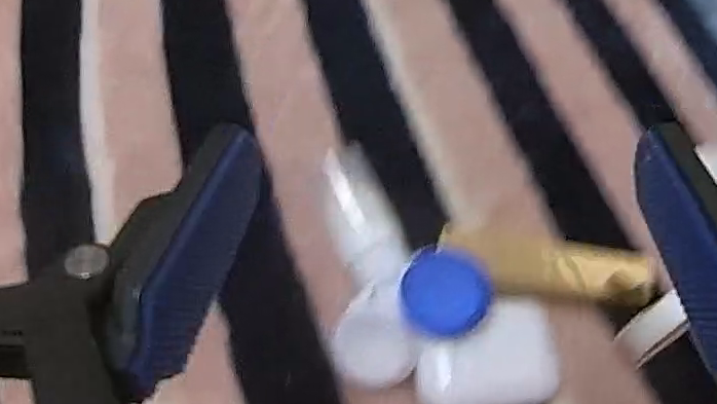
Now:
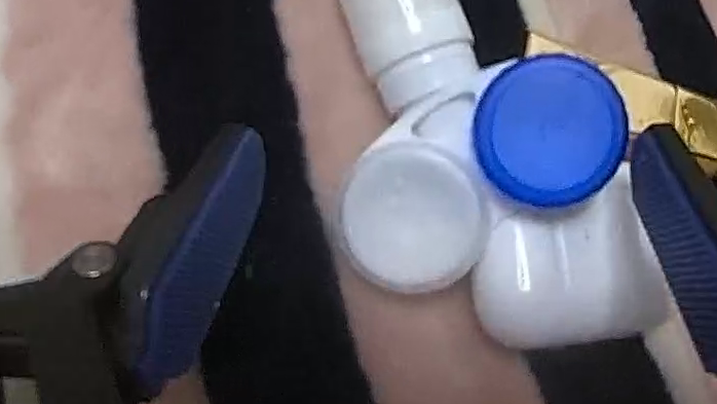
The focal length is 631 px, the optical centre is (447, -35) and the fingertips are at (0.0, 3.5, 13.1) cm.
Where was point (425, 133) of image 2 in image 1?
[376, 298]
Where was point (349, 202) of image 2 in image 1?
[338, 339]
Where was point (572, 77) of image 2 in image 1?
[455, 265]
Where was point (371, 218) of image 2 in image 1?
[351, 347]
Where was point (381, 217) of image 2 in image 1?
[355, 347]
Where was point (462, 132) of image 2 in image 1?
[396, 298]
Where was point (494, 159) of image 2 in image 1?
[412, 314]
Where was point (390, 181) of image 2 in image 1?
[358, 327]
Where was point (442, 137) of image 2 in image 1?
[385, 301]
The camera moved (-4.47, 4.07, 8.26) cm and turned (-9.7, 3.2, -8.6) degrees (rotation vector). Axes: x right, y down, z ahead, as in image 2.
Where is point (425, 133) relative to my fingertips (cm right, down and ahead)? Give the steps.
In image 1: (376, 298)
Lens distortion: too large to triangulate
Depth by eye ≈ 12.0 cm
Right of the camera = (x − centre x) × depth ÷ focal length = (425 − 447) × 12.0 ÷ 631 = -0.4 cm
Down from the camera = (y − centre y) × depth ÷ focal length = (133 − (-35)) × 12.0 ÷ 631 = 3.2 cm
Offset = (right, down, depth) − fingertips = (-0.4, 3.2, 12.0) − (0.0, 3.5, 13.1) = (-0.4, -0.3, -1.1) cm
Would closing now pinch that exact spot? yes
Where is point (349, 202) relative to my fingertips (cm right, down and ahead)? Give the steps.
In image 1: (338, 339)
Lens distortion: too large to triangulate
Depth by eye ≈ 11.2 cm
Right of the camera ≈ -1.8 cm
Down from the camera ≈ 4.5 cm
Offset = (right, down, depth) − fingertips = (-1.8, 4.5, 11.2) − (0.0, 3.5, 13.1) = (-1.8, 1.0, -1.9) cm
Would closing now pinch that exact spot? yes
